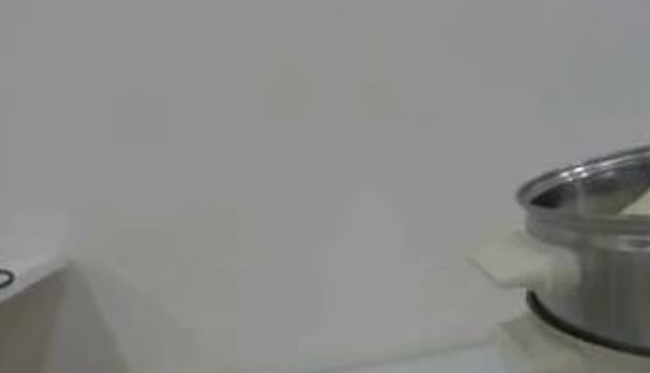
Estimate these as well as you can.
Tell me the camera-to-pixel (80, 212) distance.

28 in

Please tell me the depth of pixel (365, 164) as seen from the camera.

28 in

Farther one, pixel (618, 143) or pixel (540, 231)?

Pixel (618, 143)

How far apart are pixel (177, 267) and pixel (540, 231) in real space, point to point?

18 in

